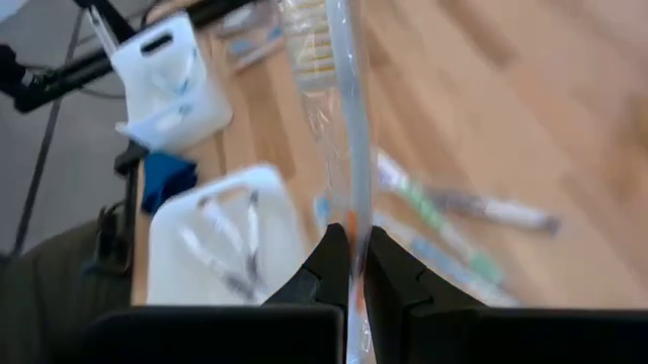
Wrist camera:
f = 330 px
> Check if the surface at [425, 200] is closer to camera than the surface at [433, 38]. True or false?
True.
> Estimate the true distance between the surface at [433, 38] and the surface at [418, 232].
10.8 in.
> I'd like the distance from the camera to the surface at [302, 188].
15.2 in.
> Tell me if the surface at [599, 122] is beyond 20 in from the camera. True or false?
False.
